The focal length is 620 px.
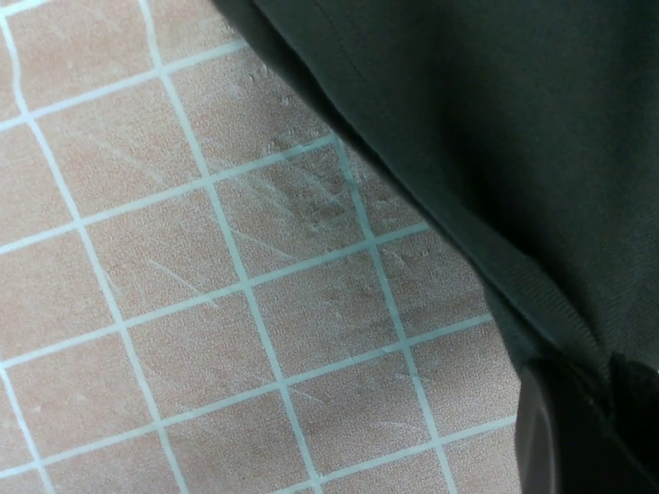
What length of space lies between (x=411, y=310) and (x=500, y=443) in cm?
6.2

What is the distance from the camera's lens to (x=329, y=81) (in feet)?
0.708

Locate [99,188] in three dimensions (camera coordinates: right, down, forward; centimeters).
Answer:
(-8.2, -2.1, 22.6)

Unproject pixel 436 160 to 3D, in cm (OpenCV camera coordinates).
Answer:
(3.7, -3.0, 21.1)

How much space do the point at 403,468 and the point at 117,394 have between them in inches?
4.42

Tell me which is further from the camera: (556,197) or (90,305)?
(90,305)

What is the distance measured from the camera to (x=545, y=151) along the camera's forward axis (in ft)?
0.674

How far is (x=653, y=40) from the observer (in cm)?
20.9

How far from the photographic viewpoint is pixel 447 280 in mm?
227

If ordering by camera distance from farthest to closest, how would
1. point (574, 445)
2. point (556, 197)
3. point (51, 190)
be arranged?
point (51, 190), point (556, 197), point (574, 445)

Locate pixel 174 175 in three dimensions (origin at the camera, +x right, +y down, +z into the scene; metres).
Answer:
(-0.056, -0.026, 0.225)

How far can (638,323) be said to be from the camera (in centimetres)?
20.7

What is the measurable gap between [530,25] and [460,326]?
0.108 metres

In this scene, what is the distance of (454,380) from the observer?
23.1cm

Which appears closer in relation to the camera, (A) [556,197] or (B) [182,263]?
(A) [556,197]

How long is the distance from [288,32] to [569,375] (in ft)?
0.515

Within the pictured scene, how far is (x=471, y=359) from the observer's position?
230mm

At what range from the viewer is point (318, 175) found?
8.79 inches

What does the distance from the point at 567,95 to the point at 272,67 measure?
0.102 metres

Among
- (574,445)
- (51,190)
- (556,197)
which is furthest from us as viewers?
(51,190)

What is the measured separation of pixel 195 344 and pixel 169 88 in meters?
0.093

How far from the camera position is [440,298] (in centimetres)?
22.8
